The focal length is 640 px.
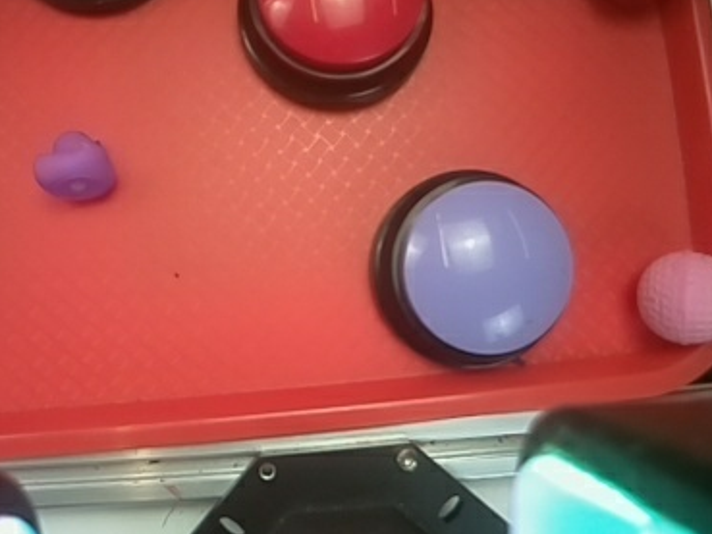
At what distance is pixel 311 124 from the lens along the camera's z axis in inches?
11.43

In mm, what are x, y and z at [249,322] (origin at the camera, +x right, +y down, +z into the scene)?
(-47, 25, 280)

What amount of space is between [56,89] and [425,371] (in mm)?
210

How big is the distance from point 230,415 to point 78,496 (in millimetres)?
78

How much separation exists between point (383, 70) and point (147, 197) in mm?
117

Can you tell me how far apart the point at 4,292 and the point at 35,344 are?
0.089ft

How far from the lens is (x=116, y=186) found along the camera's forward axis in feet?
0.909

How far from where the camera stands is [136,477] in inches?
10.55

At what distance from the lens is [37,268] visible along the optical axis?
0.885 ft

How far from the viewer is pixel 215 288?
279 millimetres

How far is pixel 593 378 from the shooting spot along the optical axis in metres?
0.286

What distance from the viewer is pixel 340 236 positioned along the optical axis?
0.945ft

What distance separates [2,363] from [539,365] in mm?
240

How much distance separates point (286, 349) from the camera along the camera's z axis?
0.922 feet

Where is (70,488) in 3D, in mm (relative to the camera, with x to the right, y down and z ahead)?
(-124, 97, 264)

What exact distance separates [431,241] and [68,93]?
0.176m

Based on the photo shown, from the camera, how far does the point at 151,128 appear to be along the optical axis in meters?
0.281

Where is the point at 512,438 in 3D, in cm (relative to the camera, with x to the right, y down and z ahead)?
(7.0, 7.7, 29.0)
